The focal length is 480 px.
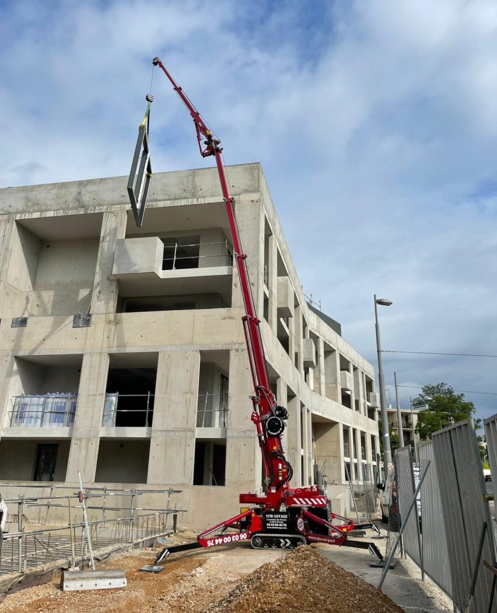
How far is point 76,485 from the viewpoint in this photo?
1819cm

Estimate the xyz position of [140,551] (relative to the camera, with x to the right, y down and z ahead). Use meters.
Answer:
(-2.83, 6.42, 12.55)

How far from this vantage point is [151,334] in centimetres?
2028

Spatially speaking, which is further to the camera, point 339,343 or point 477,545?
point 339,343

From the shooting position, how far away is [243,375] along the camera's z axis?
1883 centimetres

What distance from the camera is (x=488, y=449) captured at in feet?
15.8

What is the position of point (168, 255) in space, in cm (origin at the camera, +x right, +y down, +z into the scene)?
(-445, -282, 2667)

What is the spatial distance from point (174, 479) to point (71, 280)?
12496 millimetres

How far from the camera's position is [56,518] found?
18.1m

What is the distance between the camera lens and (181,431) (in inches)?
734

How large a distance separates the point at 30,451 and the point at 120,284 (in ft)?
29.8

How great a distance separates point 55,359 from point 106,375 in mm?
3348

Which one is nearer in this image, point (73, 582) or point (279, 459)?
point (73, 582)

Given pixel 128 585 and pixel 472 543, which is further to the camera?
pixel 128 585

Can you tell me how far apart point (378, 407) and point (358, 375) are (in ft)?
32.9

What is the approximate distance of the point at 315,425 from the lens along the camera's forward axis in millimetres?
42000

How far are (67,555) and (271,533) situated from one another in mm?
4979

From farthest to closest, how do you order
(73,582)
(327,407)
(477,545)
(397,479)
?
(327,407) > (397,479) > (73,582) > (477,545)

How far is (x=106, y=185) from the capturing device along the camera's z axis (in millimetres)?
23469

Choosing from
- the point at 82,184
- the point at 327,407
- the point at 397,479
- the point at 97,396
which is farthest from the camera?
the point at 327,407

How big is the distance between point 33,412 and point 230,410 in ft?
29.5

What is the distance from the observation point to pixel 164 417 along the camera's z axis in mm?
18953

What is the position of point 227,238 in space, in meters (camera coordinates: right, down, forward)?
(-1.11, -3.54, 24.91)
